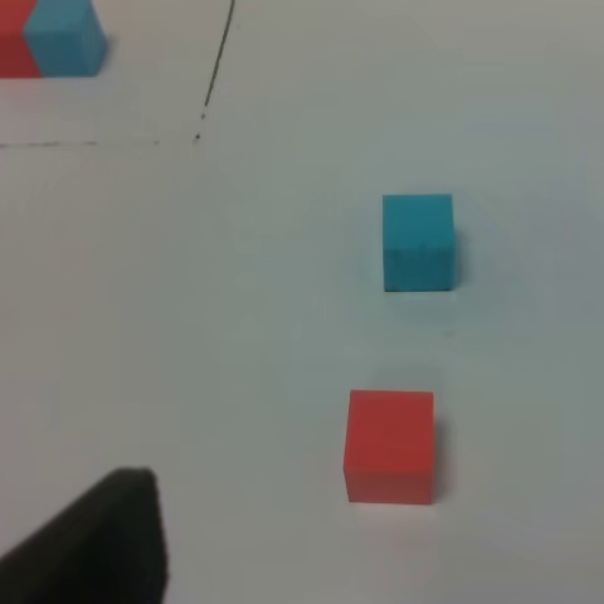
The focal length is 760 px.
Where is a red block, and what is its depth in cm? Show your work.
Position in the image: (389, 453)
Endpoints: (388, 502), (390, 391)
Size in the image = √((390 - 388)² + (502 - 391)²) = 111 px
Real size ≈ 4.9 cm
Distance from the camera = focal length · real size / size in the image = 760 · 4.9 / 111 = 33.5 cm
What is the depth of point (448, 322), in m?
0.404
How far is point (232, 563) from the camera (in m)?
0.328
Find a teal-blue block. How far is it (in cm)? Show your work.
Position in the image: (64, 37)
Endpoints: (25, 38), (105, 38)
Size in the image = 105 - 25 = 80 px
Real size ≈ 5.6 cm
Distance from the camera = focal length · real size / size in the image = 760 · 5.6 / 80 = 53.2 cm
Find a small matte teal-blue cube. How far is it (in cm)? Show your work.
Position in the image: (417, 220)
Endpoints: (420, 195), (420, 290)
Size in the image = 290 - 195 = 95 px
Real size ≈ 5.1 cm
Distance from the camera = focal length · real size / size in the image = 760 · 5.1 / 95 = 40.8 cm
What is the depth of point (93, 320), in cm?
41.1
